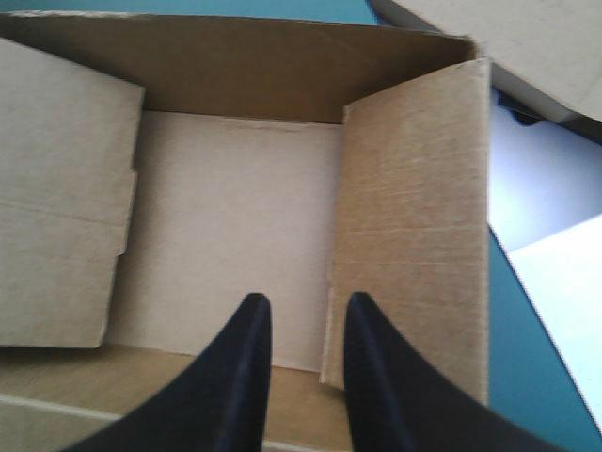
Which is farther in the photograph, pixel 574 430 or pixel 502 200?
pixel 502 200

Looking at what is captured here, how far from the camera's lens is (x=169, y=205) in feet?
1.129

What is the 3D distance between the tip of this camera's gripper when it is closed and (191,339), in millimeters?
224

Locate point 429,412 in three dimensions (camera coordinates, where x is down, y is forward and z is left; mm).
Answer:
(31, 69, -19)

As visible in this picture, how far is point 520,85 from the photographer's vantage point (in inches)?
19.12

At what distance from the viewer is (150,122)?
360 mm

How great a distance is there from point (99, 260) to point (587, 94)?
0.461 m

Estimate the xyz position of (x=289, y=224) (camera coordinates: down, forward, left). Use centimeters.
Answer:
(1.5, 33.3, 0.8)

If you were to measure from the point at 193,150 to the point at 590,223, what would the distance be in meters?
0.353

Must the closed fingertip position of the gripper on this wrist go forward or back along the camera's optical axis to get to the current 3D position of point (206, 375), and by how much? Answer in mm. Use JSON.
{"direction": "back", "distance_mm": 42}

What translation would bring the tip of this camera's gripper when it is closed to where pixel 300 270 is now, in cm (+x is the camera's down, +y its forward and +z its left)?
(1.4, 20.3, 0.1)

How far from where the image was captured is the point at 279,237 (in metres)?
0.331

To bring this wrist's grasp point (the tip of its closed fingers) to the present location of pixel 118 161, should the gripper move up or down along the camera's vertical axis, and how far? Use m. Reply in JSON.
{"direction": "up", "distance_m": 0.060}

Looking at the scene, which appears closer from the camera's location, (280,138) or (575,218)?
(280,138)

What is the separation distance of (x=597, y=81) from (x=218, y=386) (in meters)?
0.506

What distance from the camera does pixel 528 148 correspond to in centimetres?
51.2

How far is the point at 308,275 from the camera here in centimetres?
32.4

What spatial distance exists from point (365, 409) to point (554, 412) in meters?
0.259

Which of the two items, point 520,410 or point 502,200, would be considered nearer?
point 520,410

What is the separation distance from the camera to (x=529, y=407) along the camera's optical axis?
29.1 cm

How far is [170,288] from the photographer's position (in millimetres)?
332

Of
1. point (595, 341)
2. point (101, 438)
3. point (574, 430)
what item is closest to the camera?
point (101, 438)

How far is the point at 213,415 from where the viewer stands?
0.068 meters

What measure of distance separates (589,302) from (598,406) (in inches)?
3.25

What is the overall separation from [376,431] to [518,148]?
50.0 centimetres

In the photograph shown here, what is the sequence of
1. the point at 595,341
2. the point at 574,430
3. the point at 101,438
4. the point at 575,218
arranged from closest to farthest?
the point at 101,438 → the point at 574,430 → the point at 595,341 → the point at 575,218

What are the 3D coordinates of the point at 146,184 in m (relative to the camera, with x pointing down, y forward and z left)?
(-0.015, 0.347, 0.115)
